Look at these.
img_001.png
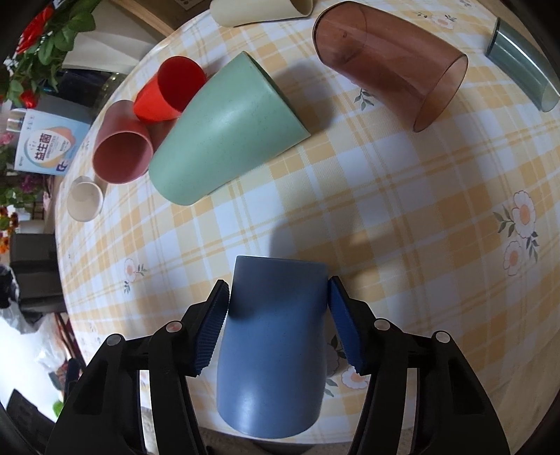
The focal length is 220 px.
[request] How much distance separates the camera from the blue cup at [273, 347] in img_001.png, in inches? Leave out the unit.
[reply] 3.6
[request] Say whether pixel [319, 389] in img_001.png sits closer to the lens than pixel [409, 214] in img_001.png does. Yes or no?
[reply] yes
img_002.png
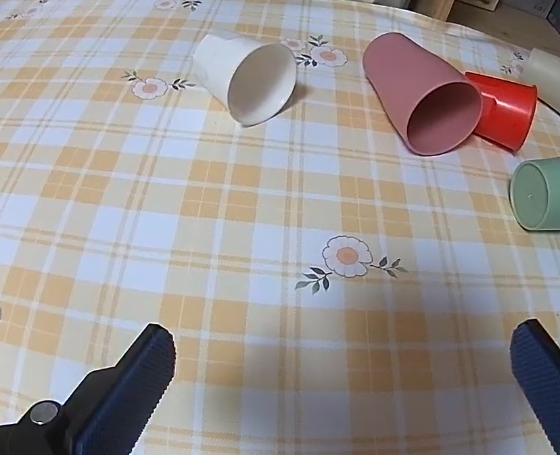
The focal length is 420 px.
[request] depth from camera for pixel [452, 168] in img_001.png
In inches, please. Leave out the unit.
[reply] 4.3
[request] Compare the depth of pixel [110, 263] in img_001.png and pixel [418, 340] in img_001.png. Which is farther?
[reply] pixel [110, 263] in img_001.png
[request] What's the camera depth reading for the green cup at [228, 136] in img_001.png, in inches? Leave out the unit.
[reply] 4.2
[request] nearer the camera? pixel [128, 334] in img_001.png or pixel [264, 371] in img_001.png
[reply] pixel [264, 371] in img_001.png
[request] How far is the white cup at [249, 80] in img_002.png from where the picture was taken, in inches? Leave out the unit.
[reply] 11.7
